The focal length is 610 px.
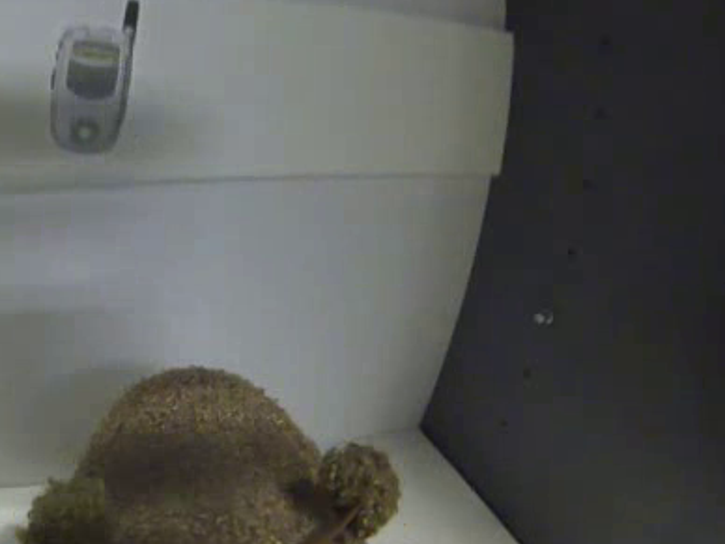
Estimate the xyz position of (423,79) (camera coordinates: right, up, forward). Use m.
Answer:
(0.029, 0.083, 0.230)

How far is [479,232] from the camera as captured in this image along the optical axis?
281 millimetres

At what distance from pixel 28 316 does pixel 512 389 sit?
208 millimetres

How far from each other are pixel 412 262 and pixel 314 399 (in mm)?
84

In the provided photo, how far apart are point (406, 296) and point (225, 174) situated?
0.109m

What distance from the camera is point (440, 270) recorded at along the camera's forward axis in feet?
0.915

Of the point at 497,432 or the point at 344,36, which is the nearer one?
the point at 344,36

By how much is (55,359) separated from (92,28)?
13.9 cm

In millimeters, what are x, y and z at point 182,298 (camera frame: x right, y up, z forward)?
(-67, -11, 220)

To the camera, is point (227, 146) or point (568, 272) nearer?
point (227, 146)

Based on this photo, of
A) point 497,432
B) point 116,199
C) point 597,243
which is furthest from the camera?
point 497,432

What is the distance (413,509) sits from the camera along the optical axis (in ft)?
0.901

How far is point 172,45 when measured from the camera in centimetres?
17.8

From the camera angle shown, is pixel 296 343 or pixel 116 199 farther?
pixel 296 343

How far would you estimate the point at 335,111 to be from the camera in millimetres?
218

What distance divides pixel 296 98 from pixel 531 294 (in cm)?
13.3

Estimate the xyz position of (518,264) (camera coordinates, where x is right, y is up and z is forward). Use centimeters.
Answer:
(7.0, 0.4, 26.4)

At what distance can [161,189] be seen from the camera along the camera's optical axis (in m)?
0.197

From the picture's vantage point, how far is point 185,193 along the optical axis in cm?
20.3

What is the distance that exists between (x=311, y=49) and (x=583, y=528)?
0.233m

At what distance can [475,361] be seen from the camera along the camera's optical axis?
29.2cm

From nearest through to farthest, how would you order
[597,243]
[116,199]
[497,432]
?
[116,199] < [597,243] < [497,432]

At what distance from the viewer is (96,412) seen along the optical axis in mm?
225
